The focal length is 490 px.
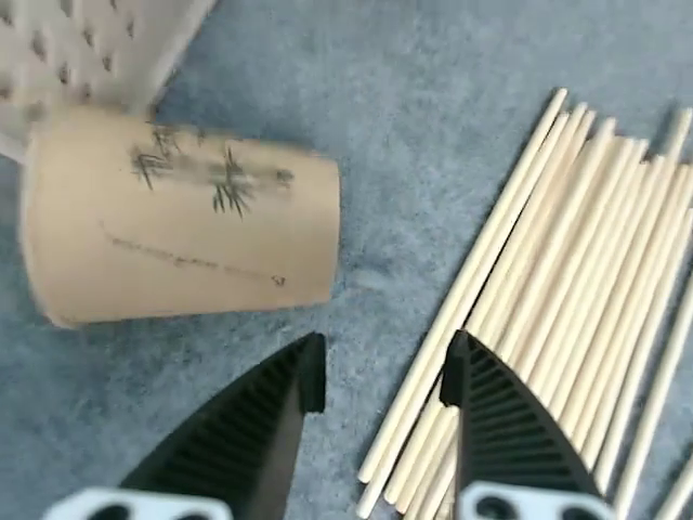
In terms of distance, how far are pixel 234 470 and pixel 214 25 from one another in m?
0.222

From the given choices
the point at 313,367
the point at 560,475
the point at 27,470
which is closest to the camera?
the point at 560,475

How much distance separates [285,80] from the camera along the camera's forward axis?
0.238 meters

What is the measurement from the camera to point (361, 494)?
0.648 ft

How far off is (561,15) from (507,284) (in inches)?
6.02

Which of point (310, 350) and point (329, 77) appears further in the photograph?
point (329, 77)

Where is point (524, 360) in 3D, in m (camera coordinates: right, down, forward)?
(0.075, 0.044, 0.216)

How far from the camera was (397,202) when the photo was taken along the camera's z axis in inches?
8.95

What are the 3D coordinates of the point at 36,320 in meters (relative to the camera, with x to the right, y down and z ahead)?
(-0.131, 0.025, 0.202)

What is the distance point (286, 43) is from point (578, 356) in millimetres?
202

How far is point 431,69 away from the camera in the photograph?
0.247 metres

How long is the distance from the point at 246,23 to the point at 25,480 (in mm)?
222

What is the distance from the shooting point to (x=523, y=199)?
23.2 centimetres

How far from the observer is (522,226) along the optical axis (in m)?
0.230

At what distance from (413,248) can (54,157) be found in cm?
14.2

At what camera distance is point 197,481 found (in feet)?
0.264

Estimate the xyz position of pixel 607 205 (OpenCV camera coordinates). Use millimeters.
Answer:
(121, -26, 234)

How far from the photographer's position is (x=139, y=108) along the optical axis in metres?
0.226

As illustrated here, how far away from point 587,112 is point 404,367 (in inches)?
6.27

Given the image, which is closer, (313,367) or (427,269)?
(313,367)

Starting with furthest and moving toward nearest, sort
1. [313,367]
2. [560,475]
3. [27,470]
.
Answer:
[27,470], [313,367], [560,475]

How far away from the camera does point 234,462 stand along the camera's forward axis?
8.6cm

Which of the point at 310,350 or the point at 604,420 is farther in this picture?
the point at 604,420
